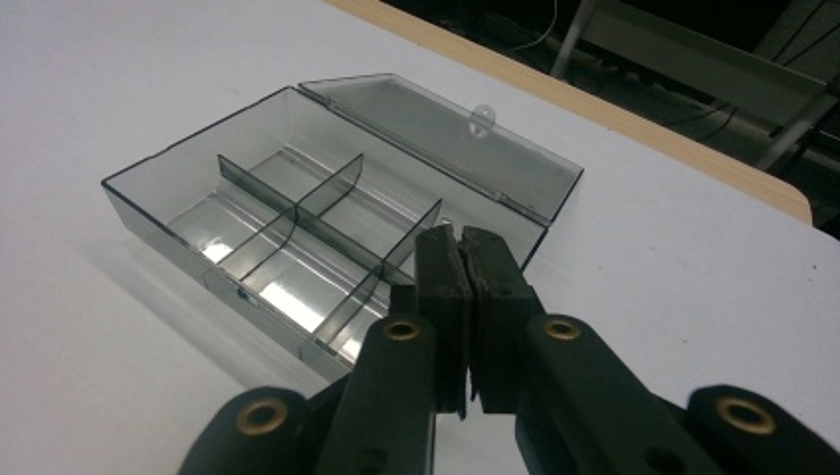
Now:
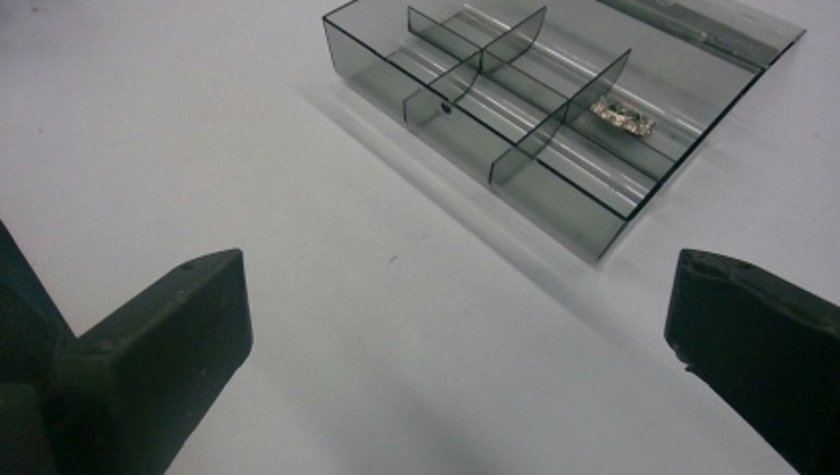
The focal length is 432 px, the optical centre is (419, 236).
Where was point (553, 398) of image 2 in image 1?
out of view
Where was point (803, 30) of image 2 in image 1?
[581, 170]
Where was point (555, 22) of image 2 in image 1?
[378, 159]
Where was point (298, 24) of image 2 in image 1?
[91, 164]
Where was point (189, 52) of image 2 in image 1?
out of view
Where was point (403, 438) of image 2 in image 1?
out of view
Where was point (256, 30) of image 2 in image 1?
[33, 172]
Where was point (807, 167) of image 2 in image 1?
[594, 302]
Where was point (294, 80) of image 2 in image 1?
[77, 236]
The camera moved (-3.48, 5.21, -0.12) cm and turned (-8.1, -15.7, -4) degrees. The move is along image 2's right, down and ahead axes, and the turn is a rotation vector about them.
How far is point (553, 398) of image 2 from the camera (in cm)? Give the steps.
Same point in image 1: out of view, so can't triangulate
Estimated depth ~ 16.8 cm
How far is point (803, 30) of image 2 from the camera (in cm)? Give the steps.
Same point in image 1: (581, 170)
Lens distortion: small
With the camera's turn undone = (581, 170) rotated by (8.1, 15.7, 4) degrees = (753, 107)
Parallax in y = 107 - 30 = 77 px
Pixels from centre = 107 - 236 = -129 px
Depth = (focal length * move down - pixels from centre * move ahead) / parallax = (432 * 5.21 - (-129) * (-0.12)) / 77 = (2250.72 - 15.48) / 77 = 2235.24 / 77 = 29.0 cm
